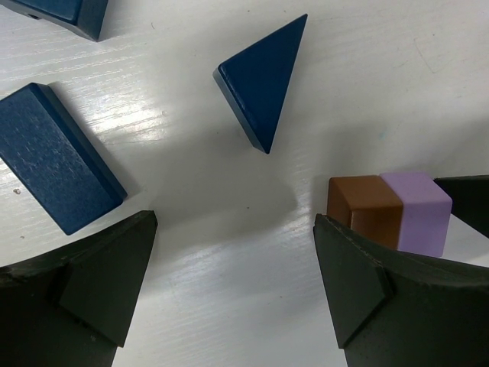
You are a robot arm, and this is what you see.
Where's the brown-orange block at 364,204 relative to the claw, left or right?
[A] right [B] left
A
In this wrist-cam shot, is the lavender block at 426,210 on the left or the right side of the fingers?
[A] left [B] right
B
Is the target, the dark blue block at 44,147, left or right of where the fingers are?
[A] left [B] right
A
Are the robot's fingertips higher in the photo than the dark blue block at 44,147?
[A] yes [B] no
B
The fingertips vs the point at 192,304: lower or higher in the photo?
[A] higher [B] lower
A
